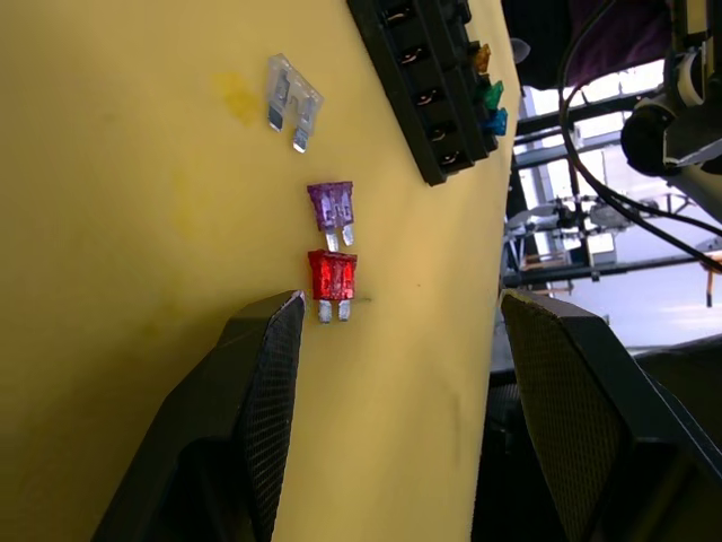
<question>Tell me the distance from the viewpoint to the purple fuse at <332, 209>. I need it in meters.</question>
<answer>0.122 meters</answer>
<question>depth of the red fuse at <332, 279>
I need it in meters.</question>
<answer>0.115 meters</answer>
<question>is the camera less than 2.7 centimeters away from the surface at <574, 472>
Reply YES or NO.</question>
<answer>NO</answer>
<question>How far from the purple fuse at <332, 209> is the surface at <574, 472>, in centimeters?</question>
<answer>8.3 centimeters</answer>
